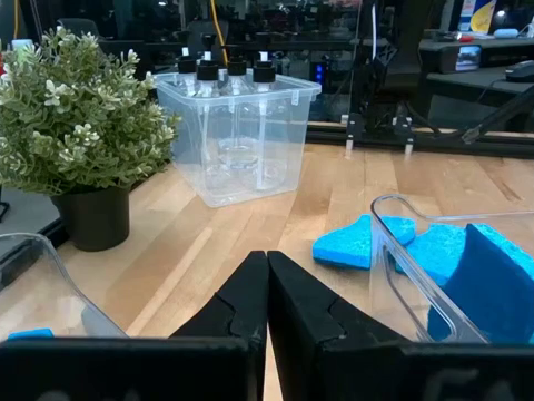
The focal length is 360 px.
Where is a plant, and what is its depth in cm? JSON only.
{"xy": [72, 135], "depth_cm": 30.0}
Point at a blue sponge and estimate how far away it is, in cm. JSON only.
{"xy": [503, 290], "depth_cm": 19.7}
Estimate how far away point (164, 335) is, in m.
0.294
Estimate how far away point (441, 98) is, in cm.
119.8
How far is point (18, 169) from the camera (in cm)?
30.6
